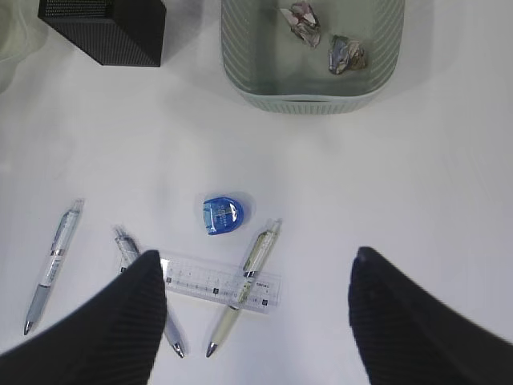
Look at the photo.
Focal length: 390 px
What move in the plane perpendicular to the gripper's axis makes the tool tip face the ruler at (201, 281) head-on? No need to be exact. 51 mm left, 193 mm down
What distance along the pointing axis separates the jaws from the ruler at (201, 281)? No need to be exact. 228 mm
